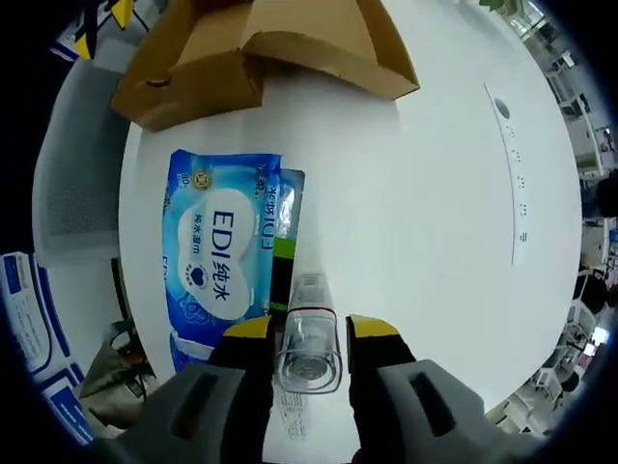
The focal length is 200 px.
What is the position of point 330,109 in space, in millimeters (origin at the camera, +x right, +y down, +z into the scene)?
(22, -123, 185)

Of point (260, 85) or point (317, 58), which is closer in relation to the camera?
point (317, 58)

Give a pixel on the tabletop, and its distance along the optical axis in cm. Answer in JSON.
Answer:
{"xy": [435, 193], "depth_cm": 18.4}

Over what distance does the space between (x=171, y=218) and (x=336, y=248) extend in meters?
0.16

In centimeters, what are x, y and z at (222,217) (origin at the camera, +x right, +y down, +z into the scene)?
(-6.9, -0.9, 15.0)

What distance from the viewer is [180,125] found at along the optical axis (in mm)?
190

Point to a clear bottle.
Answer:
(309,338)

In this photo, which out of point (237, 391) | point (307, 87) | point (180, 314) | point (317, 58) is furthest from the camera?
point (307, 87)

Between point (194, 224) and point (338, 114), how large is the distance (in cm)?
17.3

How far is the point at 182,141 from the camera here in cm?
19.0

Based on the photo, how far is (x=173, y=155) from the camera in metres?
0.14

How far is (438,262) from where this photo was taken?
186 mm

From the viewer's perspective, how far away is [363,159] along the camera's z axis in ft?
0.61

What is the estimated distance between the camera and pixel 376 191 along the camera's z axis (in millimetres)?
186

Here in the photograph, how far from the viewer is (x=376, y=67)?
11.6cm

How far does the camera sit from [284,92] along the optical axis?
0.18 metres

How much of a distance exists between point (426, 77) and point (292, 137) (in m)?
0.20

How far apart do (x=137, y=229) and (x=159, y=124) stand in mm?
137

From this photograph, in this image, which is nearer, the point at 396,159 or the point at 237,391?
the point at 237,391
